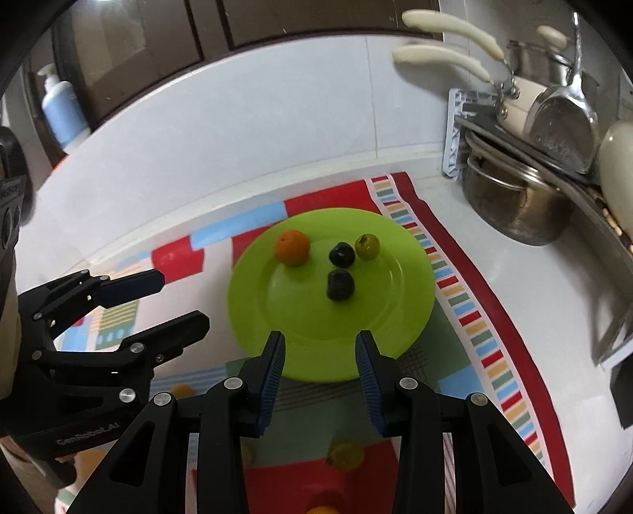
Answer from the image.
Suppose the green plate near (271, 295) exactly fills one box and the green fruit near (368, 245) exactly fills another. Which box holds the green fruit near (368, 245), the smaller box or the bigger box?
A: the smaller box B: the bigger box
A
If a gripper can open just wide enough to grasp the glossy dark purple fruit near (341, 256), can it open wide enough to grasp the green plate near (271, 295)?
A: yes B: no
B
